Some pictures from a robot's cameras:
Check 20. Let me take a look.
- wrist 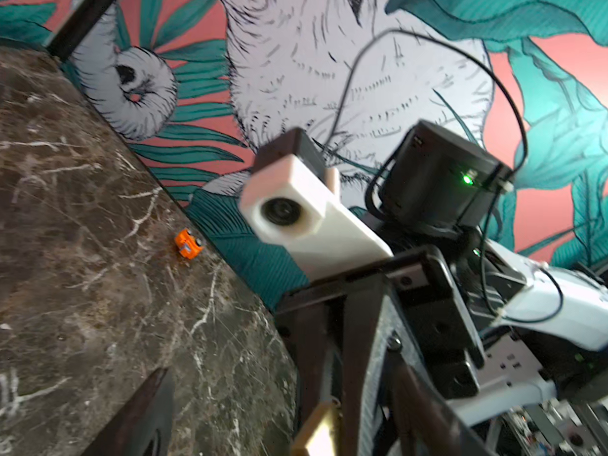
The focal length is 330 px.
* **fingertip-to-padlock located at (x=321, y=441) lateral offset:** 1.5 cm to the right
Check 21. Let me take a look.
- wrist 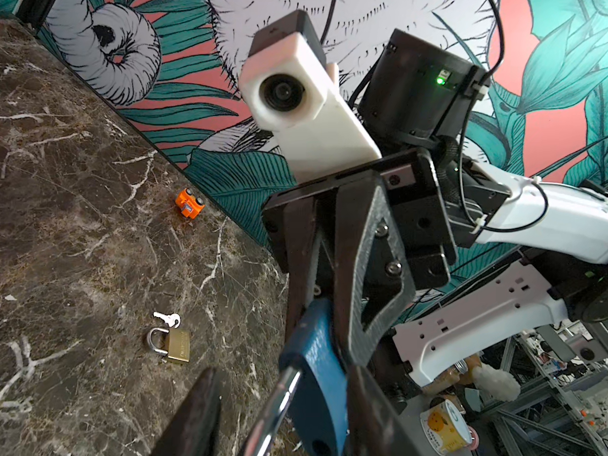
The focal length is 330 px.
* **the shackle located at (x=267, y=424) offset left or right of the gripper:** 0.3 cm to the left
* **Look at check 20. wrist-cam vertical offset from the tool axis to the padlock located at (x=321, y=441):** 3.6 cm down
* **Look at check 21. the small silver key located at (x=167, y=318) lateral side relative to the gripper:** Left
